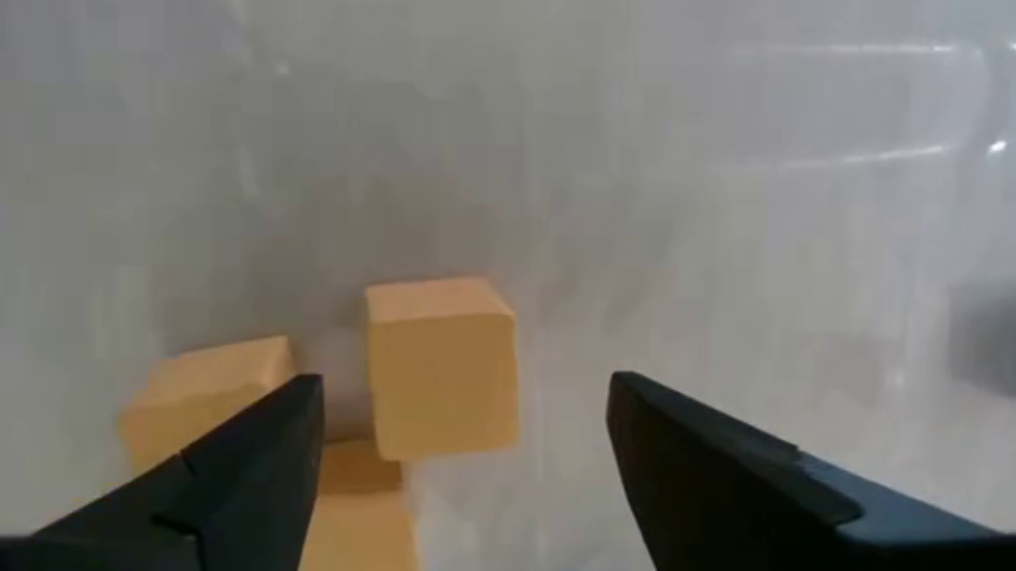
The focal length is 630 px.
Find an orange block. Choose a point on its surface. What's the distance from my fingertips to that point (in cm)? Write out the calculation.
Where the fingertips would meet: at (483, 405), depth ≈ 10.9 cm
Orange block: at (440, 323), depth ≈ 10.6 cm
Forward = object depth - fingertip depth = 10.6 - 10.9 = -0.3 cm
Right of the fingertips ≈ -0.8 cm
Down from the fingertips ≈ -1.4 cm
Total distance = √(forward² + right² + down²) = √((-0.3)² + (-0.8)² + (-1.4)²) = 1.6 cm
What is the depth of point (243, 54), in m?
0.135
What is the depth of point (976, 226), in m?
0.159
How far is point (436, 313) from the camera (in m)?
0.109
